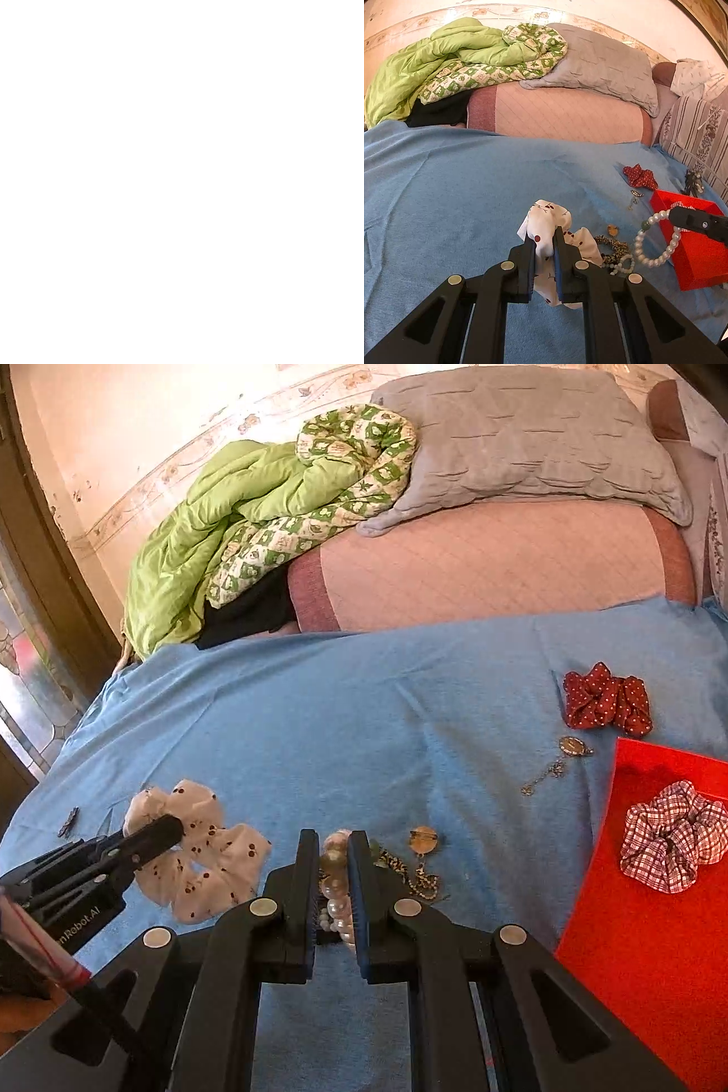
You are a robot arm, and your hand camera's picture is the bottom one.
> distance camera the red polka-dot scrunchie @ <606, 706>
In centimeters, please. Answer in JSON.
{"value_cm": 24.3}
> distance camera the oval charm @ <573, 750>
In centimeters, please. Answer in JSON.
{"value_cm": 25.5}
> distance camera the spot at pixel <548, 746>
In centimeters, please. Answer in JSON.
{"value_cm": 26.9}
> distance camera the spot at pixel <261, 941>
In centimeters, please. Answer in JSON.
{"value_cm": 6.7}
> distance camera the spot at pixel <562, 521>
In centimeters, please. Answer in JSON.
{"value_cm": 42.2}
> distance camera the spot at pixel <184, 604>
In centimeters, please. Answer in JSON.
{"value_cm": 65.9}
